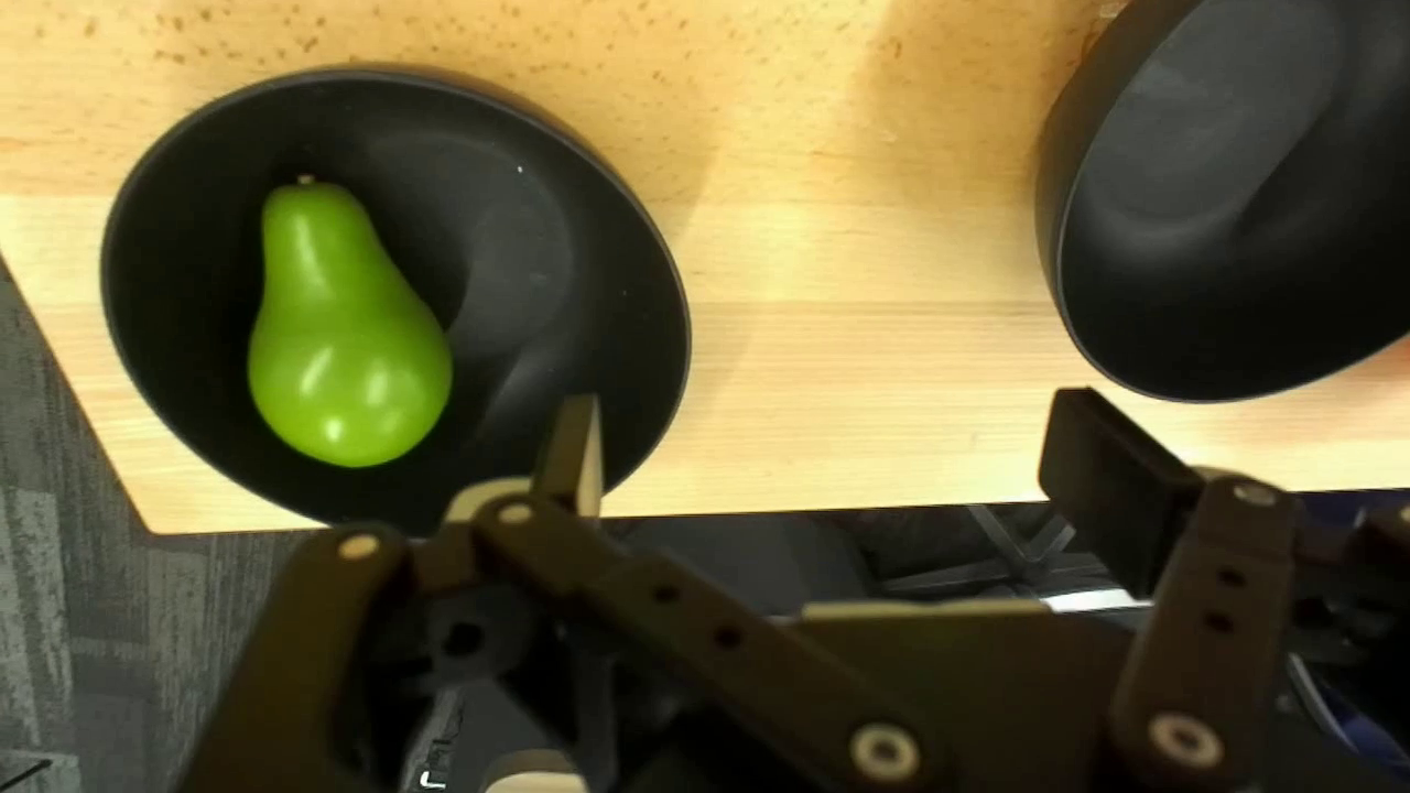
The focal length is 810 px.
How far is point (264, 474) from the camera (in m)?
0.281
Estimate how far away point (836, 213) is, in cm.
30.5
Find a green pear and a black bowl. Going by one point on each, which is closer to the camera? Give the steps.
Green pear: pixel (346, 341), depth ≈ 26.1 cm
Black bowl: pixel (517, 242), depth ≈ 28.8 cm
Depths: 26.1 < 28.8
Closer: green pear
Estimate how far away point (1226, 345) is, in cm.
32.1
